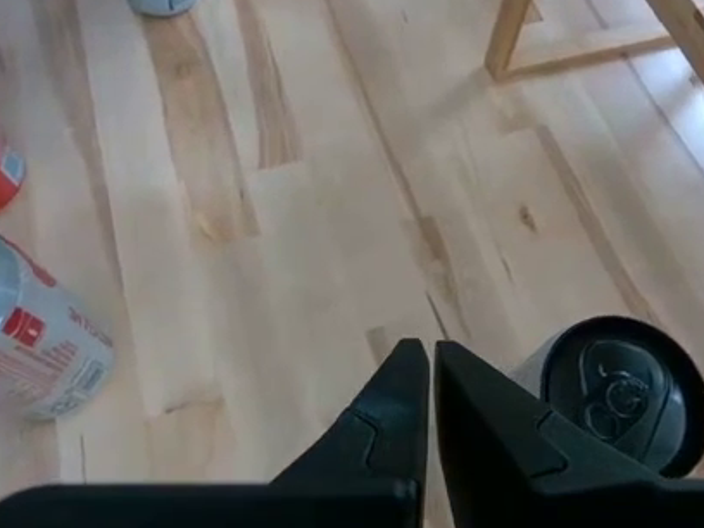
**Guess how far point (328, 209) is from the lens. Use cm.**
37

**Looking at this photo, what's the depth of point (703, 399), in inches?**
7

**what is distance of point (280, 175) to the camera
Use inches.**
15

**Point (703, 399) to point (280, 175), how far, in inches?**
11

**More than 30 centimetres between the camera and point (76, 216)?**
Yep.

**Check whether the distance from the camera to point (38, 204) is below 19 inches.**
Yep.

